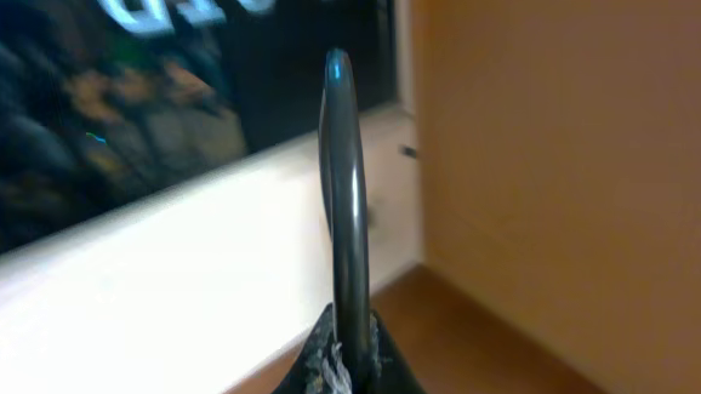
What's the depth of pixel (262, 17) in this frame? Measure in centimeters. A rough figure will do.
Maybe 53 cm.
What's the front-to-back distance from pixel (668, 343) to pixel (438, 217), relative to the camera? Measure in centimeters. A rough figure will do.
By about 31 cm.
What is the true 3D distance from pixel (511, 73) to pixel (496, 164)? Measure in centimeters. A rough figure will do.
The distance is about 16 cm.
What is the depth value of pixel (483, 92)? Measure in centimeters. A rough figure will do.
Estimated at 62 cm.
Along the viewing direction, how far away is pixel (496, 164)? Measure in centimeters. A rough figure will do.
I'd say 66 cm.
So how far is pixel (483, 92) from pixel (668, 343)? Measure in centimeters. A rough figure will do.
The distance is about 45 cm.
